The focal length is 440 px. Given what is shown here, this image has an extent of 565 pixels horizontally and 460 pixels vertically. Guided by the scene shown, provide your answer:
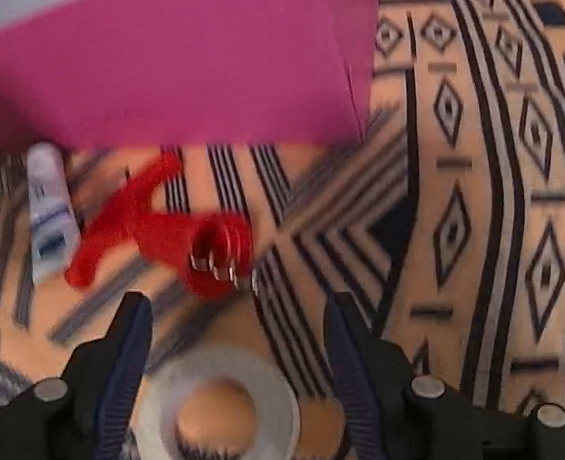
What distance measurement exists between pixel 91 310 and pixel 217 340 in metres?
0.070

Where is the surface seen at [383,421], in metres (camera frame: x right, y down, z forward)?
(0.019, 0.035, 0.075)

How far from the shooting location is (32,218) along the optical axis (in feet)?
0.750

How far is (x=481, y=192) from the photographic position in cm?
17.0

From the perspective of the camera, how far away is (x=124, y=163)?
0.250m

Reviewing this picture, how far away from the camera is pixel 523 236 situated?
155 mm

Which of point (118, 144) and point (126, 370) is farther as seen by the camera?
point (118, 144)

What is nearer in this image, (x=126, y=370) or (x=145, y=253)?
(x=126, y=370)

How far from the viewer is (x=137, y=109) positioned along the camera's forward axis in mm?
220

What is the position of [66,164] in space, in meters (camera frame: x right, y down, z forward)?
(-0.143, -0.042, 0.267)

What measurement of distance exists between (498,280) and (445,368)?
38 mm

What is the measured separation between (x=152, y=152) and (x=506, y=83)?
0.200 meters

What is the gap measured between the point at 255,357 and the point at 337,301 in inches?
2.03

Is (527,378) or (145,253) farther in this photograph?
(145,253)

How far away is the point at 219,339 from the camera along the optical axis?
17.1 cm

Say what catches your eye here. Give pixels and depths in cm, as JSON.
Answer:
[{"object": "pink box", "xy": [179, 57], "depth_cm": 17.9}]

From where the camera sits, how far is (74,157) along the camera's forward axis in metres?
0.270

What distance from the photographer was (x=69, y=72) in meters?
0.201
